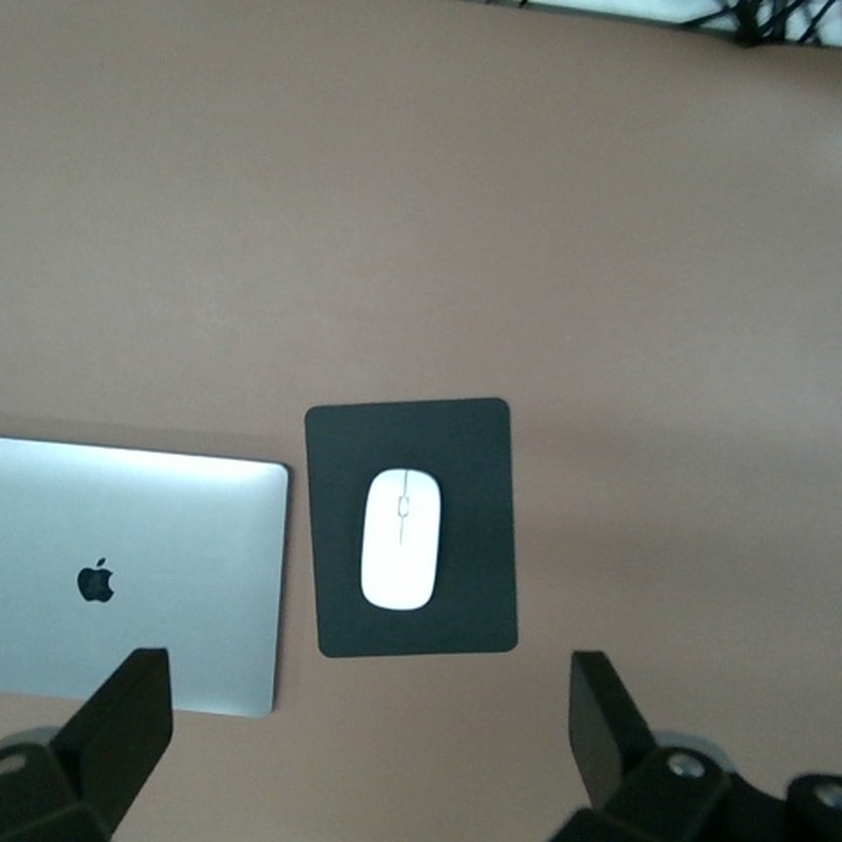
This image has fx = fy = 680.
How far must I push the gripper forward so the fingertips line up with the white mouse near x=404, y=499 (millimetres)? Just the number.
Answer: 372
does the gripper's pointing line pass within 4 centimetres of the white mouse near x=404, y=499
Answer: Yes.
